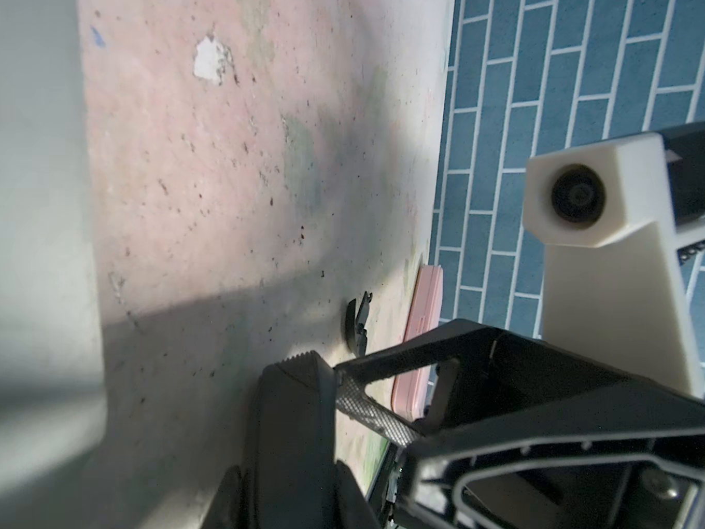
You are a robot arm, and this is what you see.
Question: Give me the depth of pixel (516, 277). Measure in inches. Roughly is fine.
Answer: It's roughly 25in from the lens.

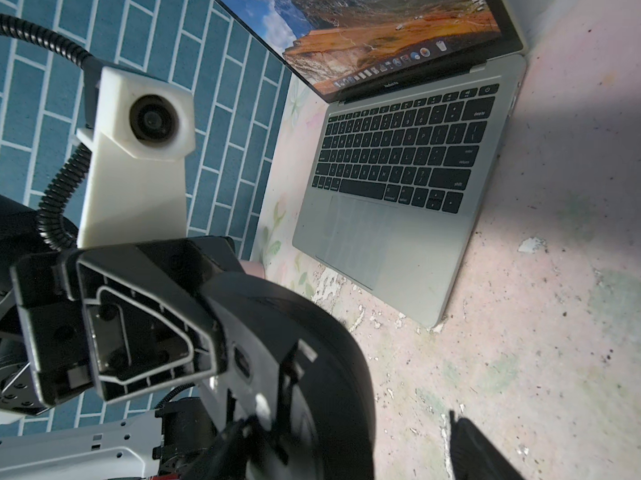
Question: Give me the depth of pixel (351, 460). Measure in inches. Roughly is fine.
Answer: It's roughly 3in from the lens.

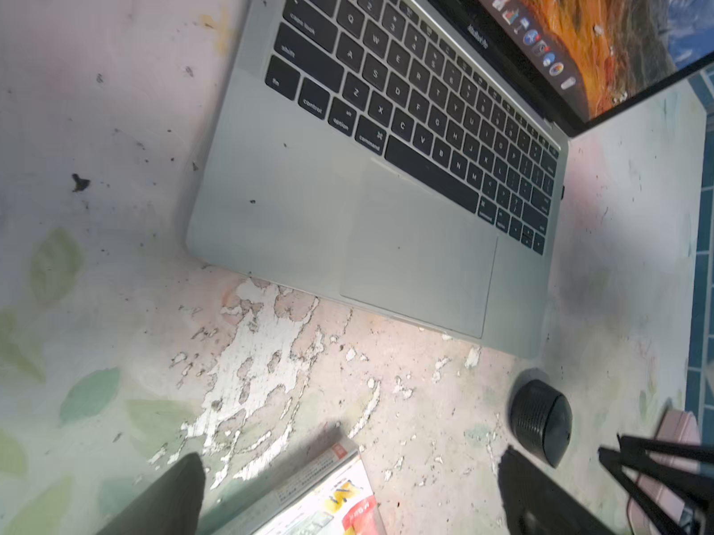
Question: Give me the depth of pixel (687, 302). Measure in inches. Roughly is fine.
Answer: It's roughly 22in from the lens.

